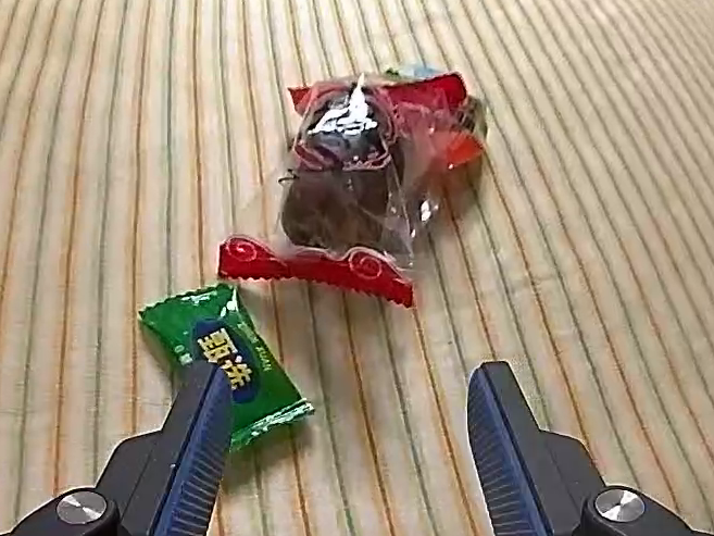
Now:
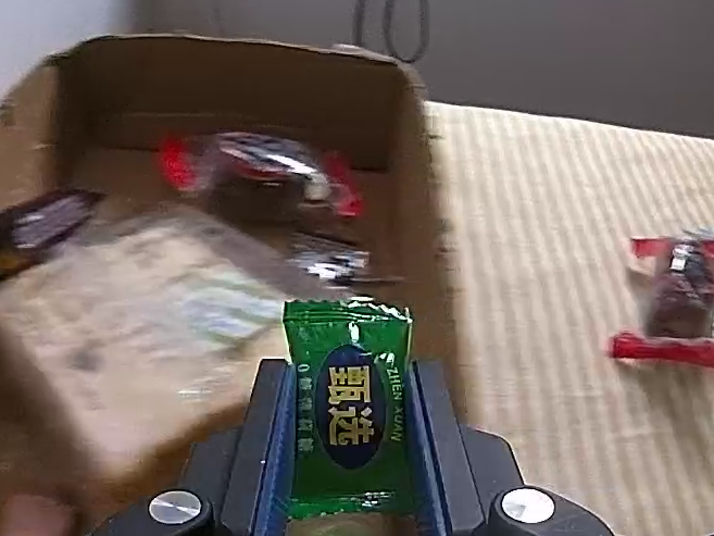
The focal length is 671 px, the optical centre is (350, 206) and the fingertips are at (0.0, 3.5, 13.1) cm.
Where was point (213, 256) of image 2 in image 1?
out of view
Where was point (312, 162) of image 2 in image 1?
out of view
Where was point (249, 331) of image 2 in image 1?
out of view
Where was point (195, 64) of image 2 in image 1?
out of view
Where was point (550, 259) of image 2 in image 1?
[162, 129]
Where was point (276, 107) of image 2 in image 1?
out of view
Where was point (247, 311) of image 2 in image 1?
out of view
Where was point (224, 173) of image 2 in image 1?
out of view
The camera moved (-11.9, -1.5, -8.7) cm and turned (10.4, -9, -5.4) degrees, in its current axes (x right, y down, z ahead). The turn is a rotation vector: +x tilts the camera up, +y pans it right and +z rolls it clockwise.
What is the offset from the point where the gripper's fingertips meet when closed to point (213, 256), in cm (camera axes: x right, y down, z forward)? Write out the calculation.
Same point in image 1: out of view, so can't triangulate
Depth by eye: about 20.9 cm
Right of the camera = (x - centre x) * depth / focal length = (213 - 350) * 20.9 / 671 = -4.3 cm
Down from the camera = (y - centre y) * depth / focal length = (256 - 206) * 20.9 / 671 = 1.6 cm
From the fingertips = (right, down, depth) - fingertips = (-4.3, 1.6, 20.9) - (0.0, 3.5, 13.1) = (-4.3, -1.9, 7.8) cm
Between the fingers? no
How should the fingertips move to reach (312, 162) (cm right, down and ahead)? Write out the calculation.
Same point in image 1: out of view, so can't triangulate
Depth by eye: about 28.6 cm
Right of the camera = (x - centre x) * depth / focal length = (312 - 350) * 28.6 / 671 = -1.6 cm
Down from the camera = (y - centre y) * depth / focal length = (162 - 206) * 28.6 / 671 = -1.9 cm
From the fingertips = (right, down, depth) - fingertips = (-1.6, -1.9, 28.6) - (0.0, 3.5, 13.1) = (-1.6, -5.4, 15.5) cm
Between the fingers? no
